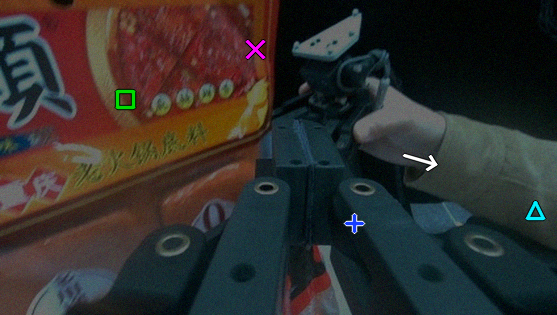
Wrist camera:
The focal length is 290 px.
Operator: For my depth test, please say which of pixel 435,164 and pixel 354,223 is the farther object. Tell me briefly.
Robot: Probably pixel 435,164.
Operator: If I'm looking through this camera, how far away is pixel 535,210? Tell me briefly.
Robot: Looks like 29 centimeters.
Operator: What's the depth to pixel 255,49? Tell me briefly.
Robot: That's 15 centimeters.
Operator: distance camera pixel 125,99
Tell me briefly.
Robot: Its depth is about 12 centimeters.
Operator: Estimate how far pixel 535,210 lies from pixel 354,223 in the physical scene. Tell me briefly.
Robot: I get 33 centimeters.
